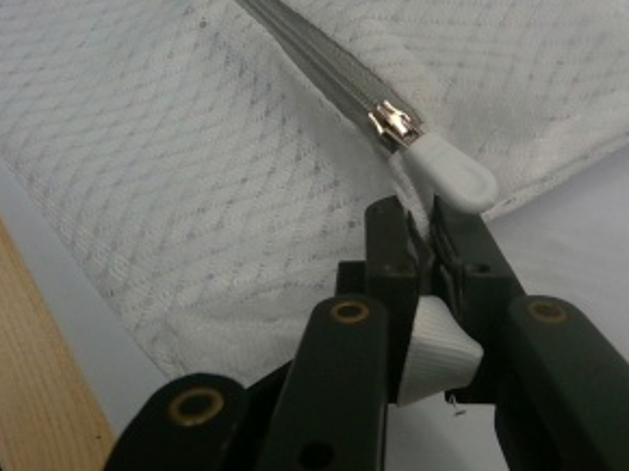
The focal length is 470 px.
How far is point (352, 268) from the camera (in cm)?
8.6
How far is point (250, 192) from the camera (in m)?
0.118
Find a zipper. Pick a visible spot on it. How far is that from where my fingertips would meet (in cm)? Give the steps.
Where the fingertips would meet: pixel (413, 237), depth ≈ 11.2 cm
Zipper: pixel (358, 94), depth ≈ 10.3 cm
Ahead = object depth - fingertip depth = 10.3 - 11.2 = -0.9 cm
Right of the fingertips ≈ -1.3 cm
Down from the fingertips ≈ -3.2 cm
Straight-line distance = √(ahead² + right² + down²) = √((-0.9)² + (-1.3)² + (-3.2)²) = 3.6 cm
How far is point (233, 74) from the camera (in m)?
0.135
